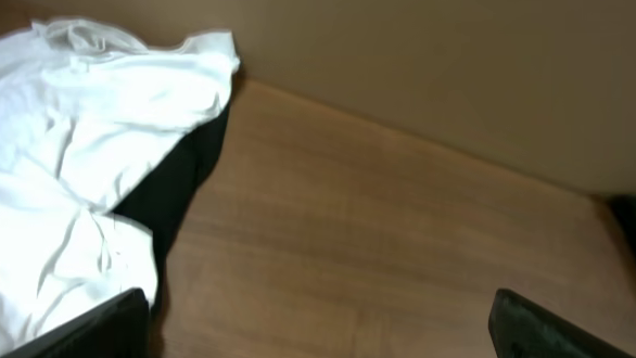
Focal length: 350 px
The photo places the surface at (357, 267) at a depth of 387 millimeters.
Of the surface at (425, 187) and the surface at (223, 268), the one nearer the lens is the surface at (223, 268).
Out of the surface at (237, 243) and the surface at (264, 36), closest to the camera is the surface at (237, 243).
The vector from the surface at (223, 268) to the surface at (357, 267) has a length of 143 millimeters.
